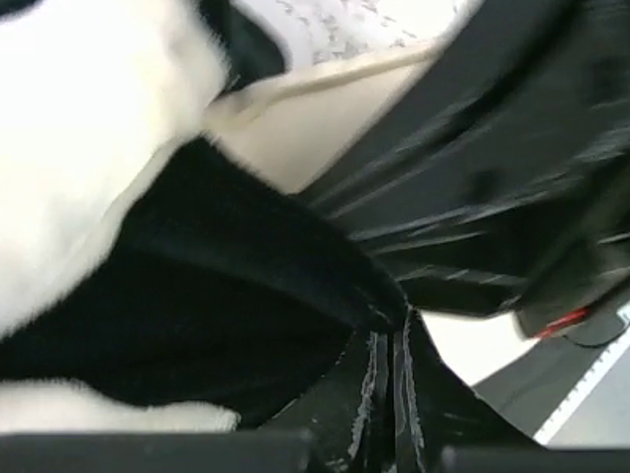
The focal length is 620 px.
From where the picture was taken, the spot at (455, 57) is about 13 centimetres away.
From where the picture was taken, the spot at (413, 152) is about 13 centimetres away.
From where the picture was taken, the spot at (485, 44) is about 12 centimetres away.
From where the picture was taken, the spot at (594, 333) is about 49 centimetres away.
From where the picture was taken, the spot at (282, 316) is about 19 centimetres away.
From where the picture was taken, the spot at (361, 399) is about 9 centimetres away.
